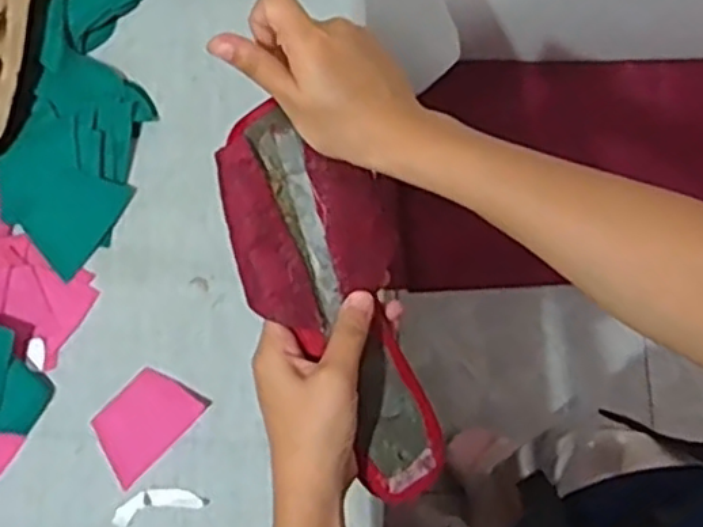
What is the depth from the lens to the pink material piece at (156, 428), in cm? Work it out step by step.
Edge pixels: (119, 485), (206, 398)
Actual span parallel to the image plane ≈ 8.7 cm
Span in pixels = √((206 - 119)² + (485 - 398)²) = 123 px
Focal length ≈ 830 px
Distance = focal length · actual span / span in pixels = 830 · 8.7 / 123 = 58.7 cm
